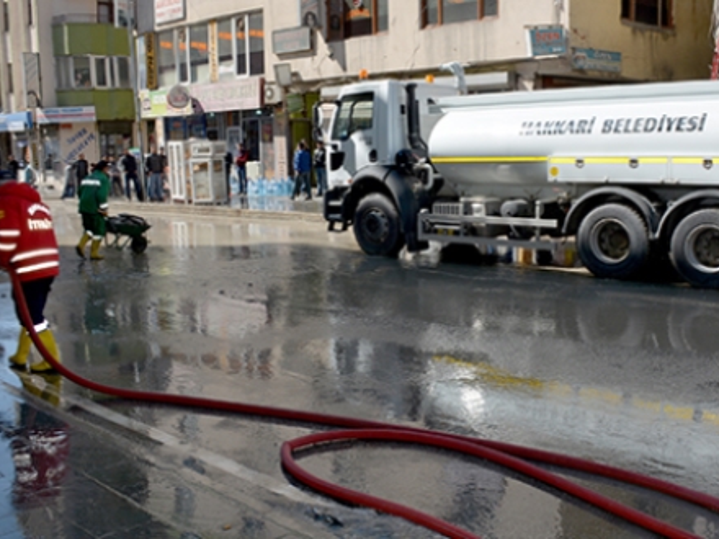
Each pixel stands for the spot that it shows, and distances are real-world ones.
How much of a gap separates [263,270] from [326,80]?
592 inches

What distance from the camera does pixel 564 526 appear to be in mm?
4430

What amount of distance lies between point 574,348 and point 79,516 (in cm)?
498

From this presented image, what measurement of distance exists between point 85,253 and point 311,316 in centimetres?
781

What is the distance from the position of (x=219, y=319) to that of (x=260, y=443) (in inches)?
177

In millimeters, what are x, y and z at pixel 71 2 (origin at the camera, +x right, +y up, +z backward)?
(-14573, 13530, -47195)

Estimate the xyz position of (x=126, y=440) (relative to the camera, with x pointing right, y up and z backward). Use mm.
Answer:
(-1481, -1089, -5923)

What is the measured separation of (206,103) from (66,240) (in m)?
15.1

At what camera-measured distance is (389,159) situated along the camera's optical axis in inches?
596

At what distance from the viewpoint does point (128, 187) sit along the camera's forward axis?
1234 inches

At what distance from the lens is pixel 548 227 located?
12891 mm

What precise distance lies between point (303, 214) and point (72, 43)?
28054 millimetres

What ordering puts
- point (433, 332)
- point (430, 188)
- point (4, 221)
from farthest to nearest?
1. point (430, 188)
2. point (433, 332)
3. point (4, 221)

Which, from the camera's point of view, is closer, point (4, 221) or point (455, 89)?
point (4, 221)

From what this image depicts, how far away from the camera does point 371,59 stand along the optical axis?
2609cm

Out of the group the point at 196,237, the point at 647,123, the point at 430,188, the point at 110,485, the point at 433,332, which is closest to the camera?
the point at 110,485

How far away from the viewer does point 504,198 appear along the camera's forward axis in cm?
1379

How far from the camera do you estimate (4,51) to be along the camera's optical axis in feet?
161

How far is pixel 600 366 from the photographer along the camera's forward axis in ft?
25.0

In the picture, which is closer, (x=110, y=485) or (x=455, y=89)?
(x=110, y=485)

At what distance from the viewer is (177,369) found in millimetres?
8002

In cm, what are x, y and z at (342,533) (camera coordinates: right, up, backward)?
(-8, -127, -439)

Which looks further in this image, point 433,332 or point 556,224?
point 556,224
